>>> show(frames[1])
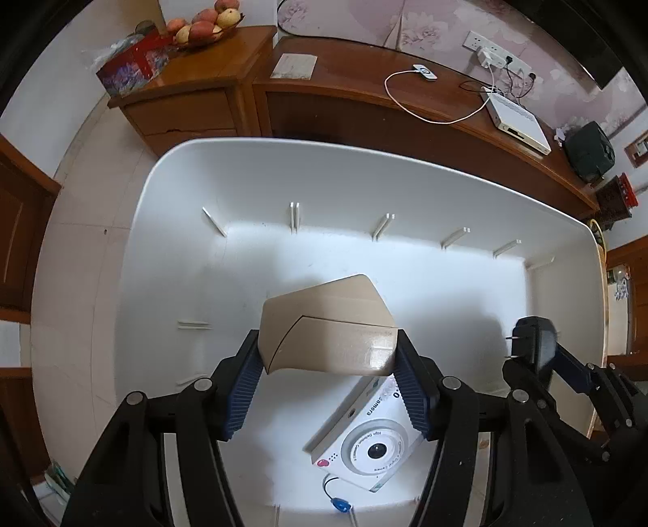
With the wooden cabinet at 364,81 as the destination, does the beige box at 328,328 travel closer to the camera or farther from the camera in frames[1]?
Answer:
Farther
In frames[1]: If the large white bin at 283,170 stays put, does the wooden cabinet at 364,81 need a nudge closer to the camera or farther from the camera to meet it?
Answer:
Closer
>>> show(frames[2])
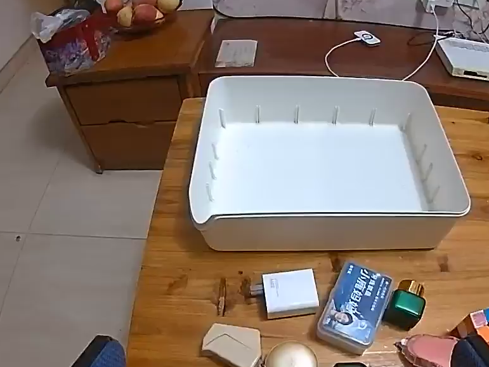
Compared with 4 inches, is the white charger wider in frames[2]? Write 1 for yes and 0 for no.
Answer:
0
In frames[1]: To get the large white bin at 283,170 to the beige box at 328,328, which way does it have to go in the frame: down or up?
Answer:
Down
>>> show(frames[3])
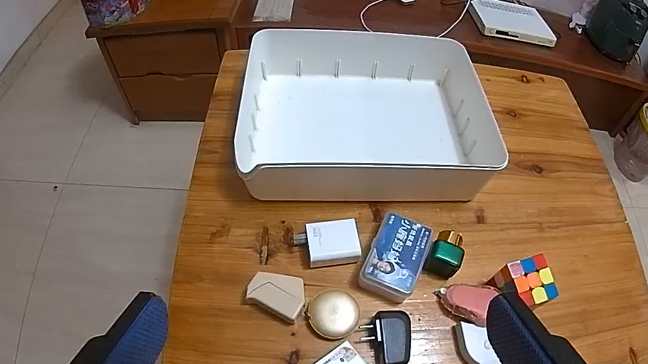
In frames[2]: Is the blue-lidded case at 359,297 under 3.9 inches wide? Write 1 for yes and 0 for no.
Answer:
1
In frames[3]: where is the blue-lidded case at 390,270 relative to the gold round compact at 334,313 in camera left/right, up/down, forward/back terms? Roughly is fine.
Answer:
Right by 2 inches, up by 2 inches, forward by 0 inches
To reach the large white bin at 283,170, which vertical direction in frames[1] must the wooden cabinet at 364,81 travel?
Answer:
Down
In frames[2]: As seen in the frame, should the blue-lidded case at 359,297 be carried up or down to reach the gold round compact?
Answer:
Down
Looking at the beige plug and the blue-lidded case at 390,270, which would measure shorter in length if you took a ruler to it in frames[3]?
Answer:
The beige plug
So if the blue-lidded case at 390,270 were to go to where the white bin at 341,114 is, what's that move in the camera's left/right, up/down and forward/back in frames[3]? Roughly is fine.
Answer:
Left by 2 inches, up by 7 inches, forward by 6 inches
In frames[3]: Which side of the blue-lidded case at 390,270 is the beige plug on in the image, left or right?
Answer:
Left
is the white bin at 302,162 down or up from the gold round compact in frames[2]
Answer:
Up
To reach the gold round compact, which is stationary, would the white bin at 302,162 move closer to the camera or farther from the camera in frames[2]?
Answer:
Closer
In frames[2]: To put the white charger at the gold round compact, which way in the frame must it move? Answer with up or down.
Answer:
Down
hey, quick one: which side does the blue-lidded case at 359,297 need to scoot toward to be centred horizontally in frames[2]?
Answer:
Left
